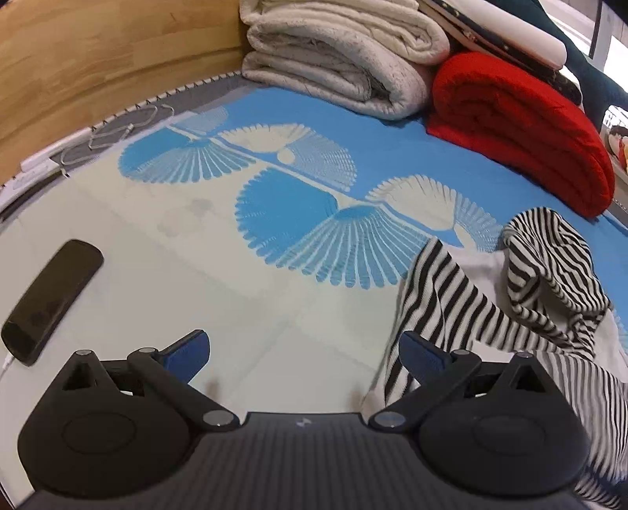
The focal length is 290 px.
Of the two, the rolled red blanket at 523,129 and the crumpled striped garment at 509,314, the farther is the rolled red blanket.
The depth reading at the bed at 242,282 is 28 cm.
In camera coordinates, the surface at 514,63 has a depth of 46 cm.
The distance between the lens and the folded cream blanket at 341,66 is 61 cm.
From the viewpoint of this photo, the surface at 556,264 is 33 cm away.
